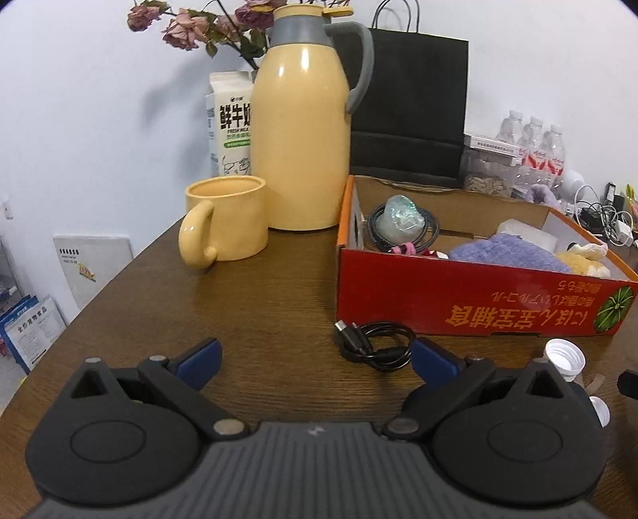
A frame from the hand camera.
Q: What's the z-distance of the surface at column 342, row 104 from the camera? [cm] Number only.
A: 33.0
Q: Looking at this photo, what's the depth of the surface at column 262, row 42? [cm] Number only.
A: 40.9
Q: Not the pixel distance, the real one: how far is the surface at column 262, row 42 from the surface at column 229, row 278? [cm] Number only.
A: 42.1
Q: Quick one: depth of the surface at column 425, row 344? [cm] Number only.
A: 12.3
